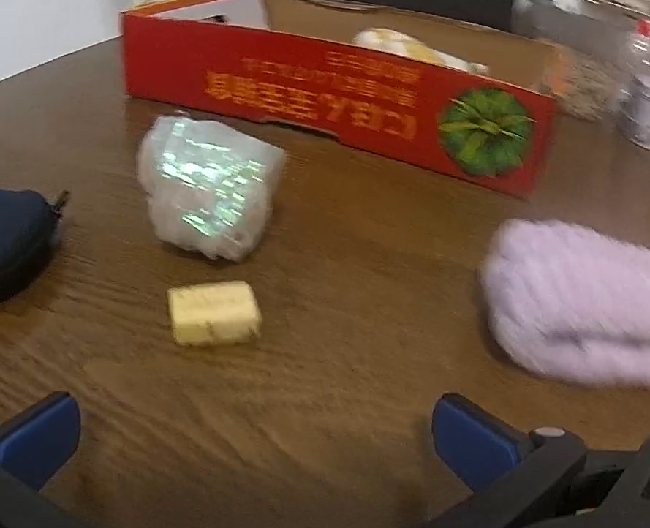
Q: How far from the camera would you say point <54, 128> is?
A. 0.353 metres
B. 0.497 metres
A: A.
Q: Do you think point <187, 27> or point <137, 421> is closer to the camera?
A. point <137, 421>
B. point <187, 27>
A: A.
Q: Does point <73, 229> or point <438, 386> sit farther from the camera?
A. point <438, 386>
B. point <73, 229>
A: B.
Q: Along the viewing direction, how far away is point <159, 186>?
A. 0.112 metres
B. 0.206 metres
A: B.
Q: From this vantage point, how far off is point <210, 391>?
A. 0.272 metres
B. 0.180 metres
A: B.
